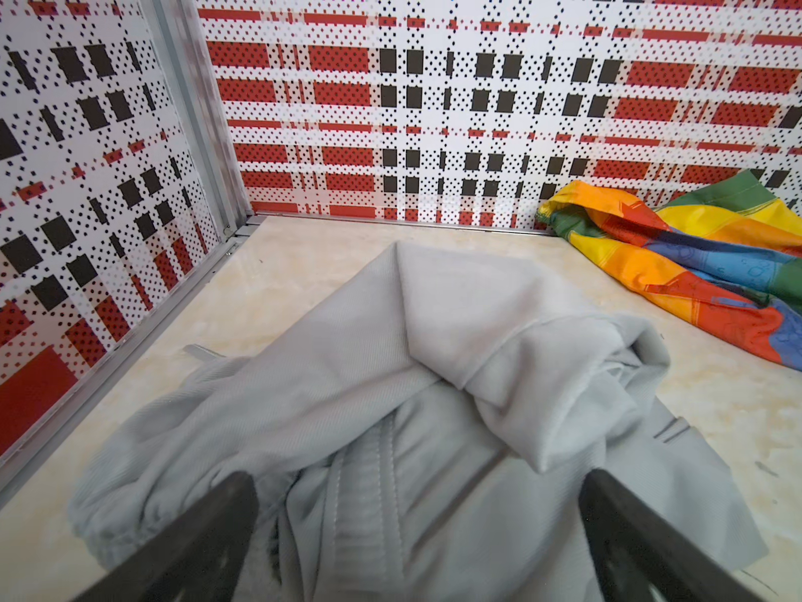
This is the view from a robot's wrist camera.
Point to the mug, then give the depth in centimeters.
Not found
